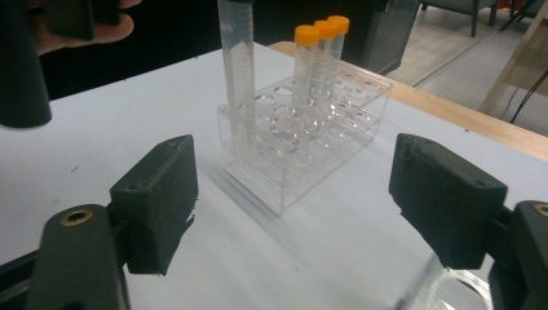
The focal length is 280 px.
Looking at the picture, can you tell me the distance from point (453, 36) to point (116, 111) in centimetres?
326.2

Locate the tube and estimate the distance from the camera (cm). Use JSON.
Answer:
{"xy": [238, 71], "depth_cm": 15.6}

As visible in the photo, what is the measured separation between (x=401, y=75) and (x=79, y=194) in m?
2.170

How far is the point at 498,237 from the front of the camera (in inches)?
2.73

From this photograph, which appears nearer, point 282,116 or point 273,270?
point 273,270

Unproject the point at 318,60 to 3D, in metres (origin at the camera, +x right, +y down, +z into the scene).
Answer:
(0.044, -0.092, 0.273)

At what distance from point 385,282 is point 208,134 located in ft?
0.748

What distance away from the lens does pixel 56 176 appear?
0.265 m

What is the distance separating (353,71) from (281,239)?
0.624 ft

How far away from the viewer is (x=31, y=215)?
0.233 metres

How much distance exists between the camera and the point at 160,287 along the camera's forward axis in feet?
0.634

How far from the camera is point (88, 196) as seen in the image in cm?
24.8

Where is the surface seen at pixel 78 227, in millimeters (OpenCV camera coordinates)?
(-42, 16, 60)

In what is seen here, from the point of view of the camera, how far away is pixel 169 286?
7.63 inches

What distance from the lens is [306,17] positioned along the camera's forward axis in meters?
1.292

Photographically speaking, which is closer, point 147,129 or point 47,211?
point 47,211

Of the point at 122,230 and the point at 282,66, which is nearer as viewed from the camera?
the point at 122,230

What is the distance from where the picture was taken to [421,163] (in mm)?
87
